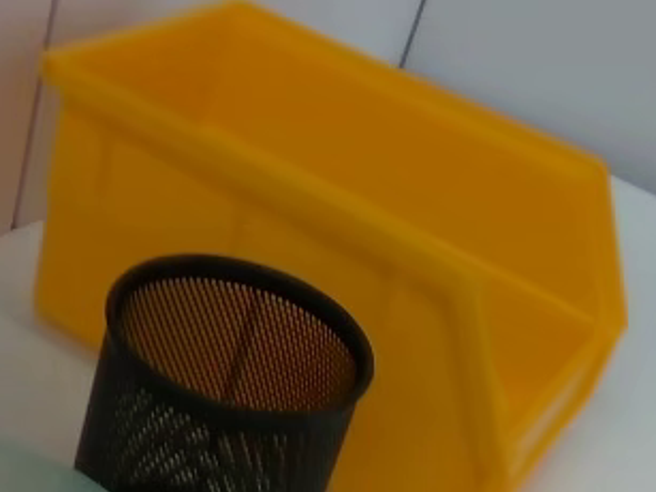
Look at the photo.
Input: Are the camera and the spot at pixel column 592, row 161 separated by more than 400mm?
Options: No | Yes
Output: Yes
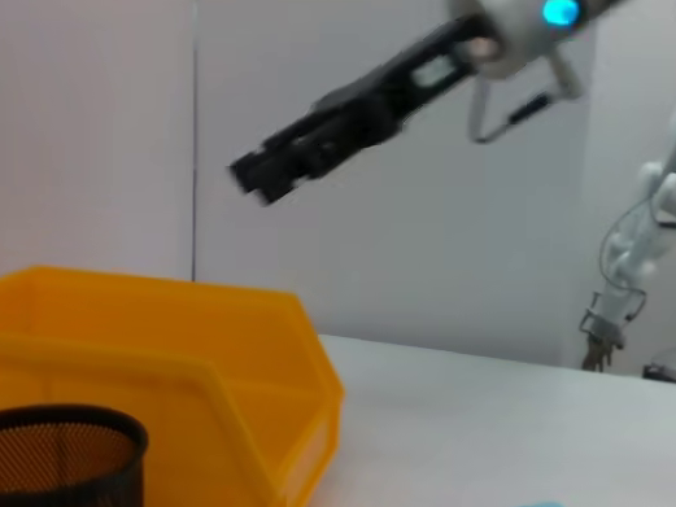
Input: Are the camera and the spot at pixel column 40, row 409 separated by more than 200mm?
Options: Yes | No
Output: Yes
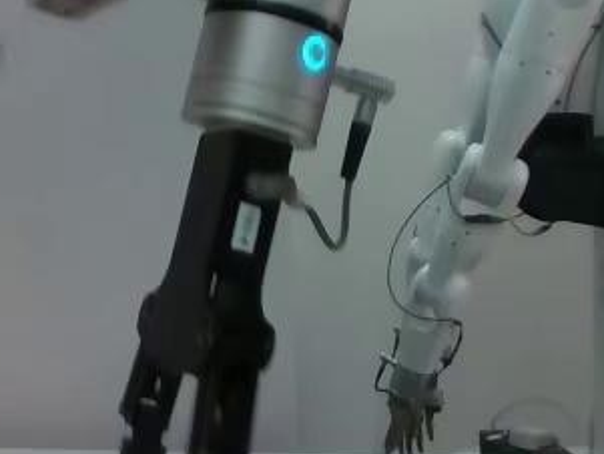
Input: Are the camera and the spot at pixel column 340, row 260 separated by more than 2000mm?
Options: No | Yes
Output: Yes
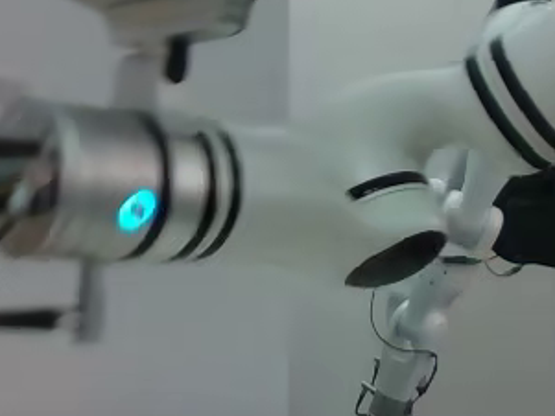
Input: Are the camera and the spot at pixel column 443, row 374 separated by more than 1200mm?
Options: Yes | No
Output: Yes
